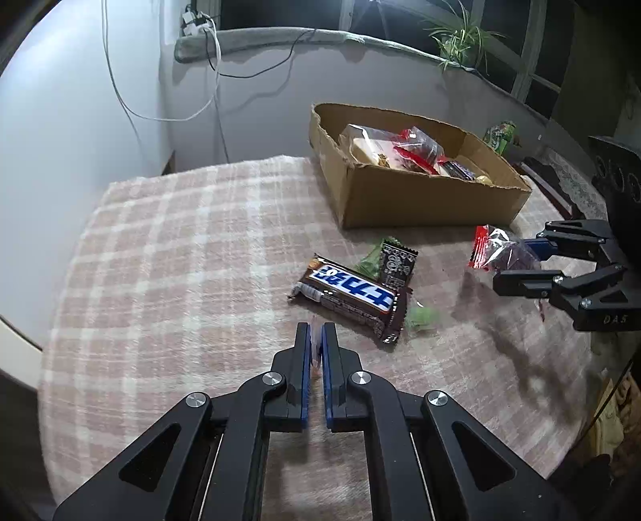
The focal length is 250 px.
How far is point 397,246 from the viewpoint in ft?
0.587

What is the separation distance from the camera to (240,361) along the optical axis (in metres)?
0.132

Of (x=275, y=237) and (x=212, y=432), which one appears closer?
(x=212, y=432)

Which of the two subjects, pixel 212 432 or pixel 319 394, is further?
pixel 319 394

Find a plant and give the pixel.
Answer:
(460, 38)

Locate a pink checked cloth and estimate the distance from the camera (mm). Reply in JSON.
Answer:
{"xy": [180, 261], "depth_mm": 175}

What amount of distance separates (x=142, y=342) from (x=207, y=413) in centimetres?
10.7

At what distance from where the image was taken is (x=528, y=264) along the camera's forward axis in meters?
0.130

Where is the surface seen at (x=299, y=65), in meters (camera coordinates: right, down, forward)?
(-0.044, -0.514, 0.473)

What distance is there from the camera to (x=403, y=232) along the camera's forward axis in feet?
0.713

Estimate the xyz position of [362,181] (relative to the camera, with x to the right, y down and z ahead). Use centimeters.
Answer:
(3.4, -6.2, 17.1)

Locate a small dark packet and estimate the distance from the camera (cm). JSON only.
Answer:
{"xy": [396, 263], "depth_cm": 17.5}

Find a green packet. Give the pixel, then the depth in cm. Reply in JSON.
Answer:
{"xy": [499, 136], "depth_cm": 65.9}

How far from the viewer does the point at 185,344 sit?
13.4 centimetres

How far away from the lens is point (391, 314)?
0.473 feet

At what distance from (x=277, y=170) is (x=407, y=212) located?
5.87 inches

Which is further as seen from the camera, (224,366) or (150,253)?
(150,253)

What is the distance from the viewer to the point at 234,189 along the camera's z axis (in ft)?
0.770

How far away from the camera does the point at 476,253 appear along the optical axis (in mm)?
142

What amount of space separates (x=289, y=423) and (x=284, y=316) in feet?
0.301

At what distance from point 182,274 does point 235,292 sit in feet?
0.154
